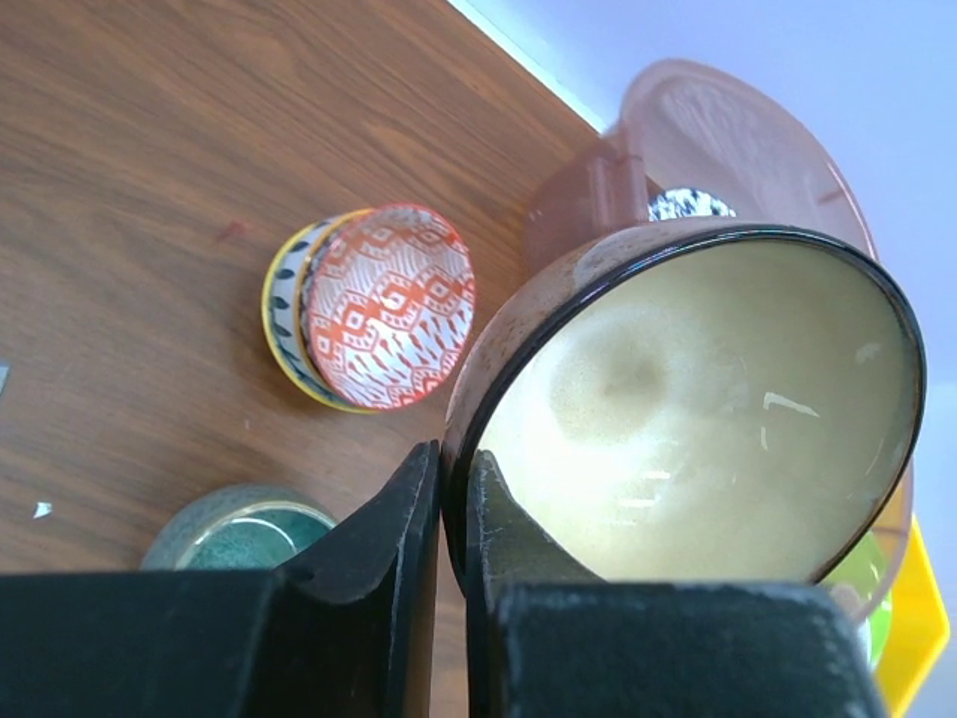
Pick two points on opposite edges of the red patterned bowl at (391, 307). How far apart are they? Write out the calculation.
Physical span ≈ 11.6 cm
Opposite edges: (390, 205), (390, 409)
Span in pixels = 409 − 205 = 204 px
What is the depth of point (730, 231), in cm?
12.3
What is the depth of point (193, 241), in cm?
36.2
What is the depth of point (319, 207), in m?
0.412
